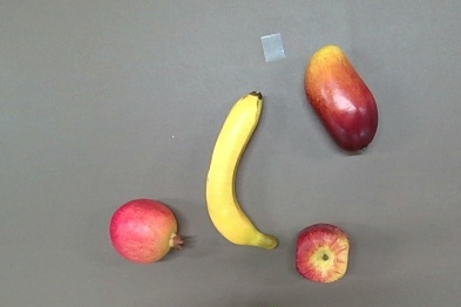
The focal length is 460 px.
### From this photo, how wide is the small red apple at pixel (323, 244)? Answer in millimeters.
About 56 millimeters, judging by the image.

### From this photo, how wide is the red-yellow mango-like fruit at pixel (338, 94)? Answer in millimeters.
About 61 millimeters, judging by the image.

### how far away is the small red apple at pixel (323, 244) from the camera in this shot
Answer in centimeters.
About 51.0 centimeters from the camera.

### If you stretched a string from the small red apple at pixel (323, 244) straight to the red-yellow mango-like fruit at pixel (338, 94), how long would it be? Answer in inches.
My estimate is 6.5 inches.

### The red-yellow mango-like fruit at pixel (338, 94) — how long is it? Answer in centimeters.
11.6 centimeters.

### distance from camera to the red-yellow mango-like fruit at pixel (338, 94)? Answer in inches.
It's roughly 19.3 inches from the lens.

